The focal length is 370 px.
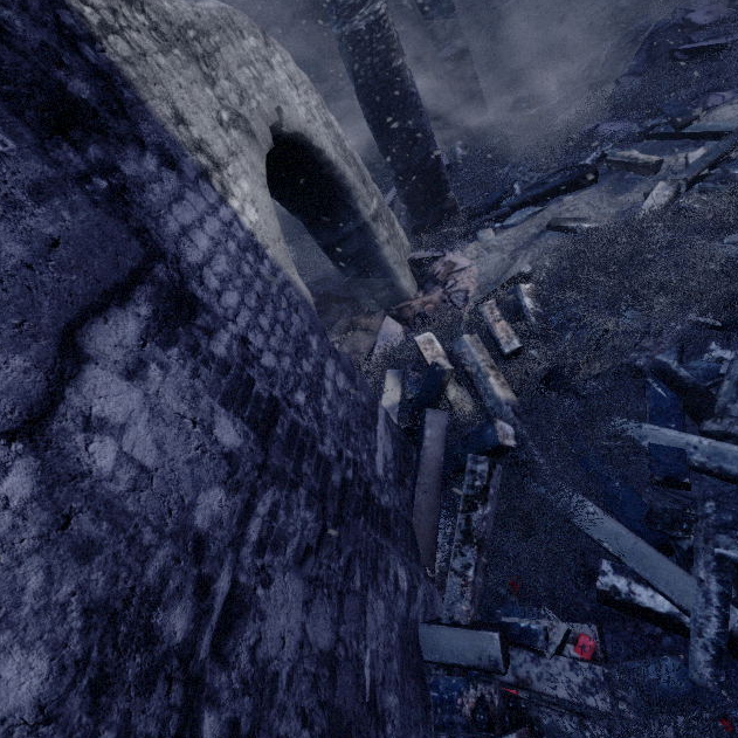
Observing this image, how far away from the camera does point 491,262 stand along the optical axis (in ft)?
18.3

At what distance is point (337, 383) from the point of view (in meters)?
2.58

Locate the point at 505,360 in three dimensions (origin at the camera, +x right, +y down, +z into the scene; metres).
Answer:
(1.40, -0.08, 3.82)

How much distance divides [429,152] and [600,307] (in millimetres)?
4111

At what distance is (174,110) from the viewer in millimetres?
2050

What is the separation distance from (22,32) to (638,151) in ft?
23.4

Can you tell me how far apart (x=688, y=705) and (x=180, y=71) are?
429cm

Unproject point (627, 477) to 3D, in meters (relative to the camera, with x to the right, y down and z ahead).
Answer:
(1.78, 0.75, 2.58)

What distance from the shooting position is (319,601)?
70.2 inches

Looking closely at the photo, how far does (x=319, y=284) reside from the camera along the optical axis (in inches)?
274

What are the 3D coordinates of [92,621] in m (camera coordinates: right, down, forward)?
(-0.69, 0.63, 0.93)

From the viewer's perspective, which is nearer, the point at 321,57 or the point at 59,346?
the point at 59,346

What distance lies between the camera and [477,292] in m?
5.29

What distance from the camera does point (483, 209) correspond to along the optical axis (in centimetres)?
645

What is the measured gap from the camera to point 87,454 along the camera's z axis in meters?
1.07

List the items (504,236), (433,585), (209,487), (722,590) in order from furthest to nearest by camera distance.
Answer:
1. (504,236)
2. (433,585)
3. (722,590)
4. (209,487)

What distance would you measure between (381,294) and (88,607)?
207 inches

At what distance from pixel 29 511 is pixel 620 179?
6.92 m

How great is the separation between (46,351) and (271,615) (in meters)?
1.25

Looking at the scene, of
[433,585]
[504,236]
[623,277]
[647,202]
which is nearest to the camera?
[433,585]

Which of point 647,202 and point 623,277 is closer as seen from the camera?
point 623,277

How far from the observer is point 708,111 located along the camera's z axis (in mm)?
5322
